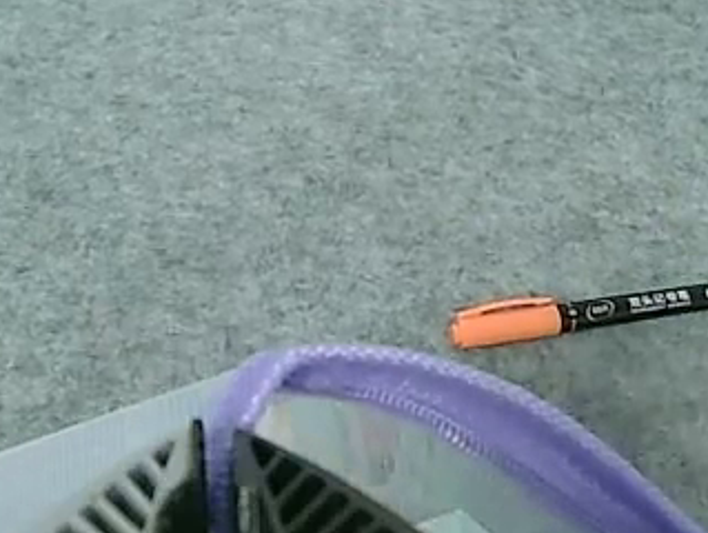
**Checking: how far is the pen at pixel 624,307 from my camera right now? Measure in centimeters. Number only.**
32.0

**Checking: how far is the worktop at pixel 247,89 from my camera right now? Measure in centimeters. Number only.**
33.2

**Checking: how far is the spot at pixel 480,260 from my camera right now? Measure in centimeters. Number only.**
32.9

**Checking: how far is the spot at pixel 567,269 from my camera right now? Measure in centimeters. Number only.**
33.3

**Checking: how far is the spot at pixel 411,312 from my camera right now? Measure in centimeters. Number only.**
32.0

